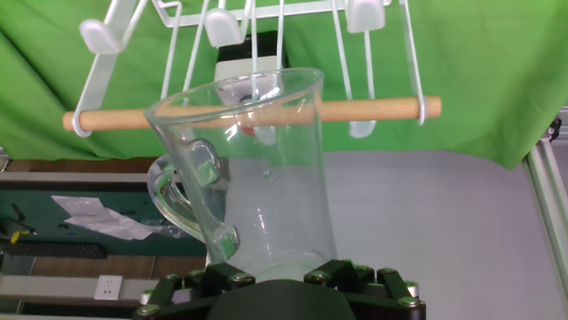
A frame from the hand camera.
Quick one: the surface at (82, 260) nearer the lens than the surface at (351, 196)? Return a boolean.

false

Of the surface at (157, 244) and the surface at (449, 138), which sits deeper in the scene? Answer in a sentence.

The surface at (157, 244) is the farther one.

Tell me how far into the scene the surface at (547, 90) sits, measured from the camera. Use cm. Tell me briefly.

Close to 44.7 cm.

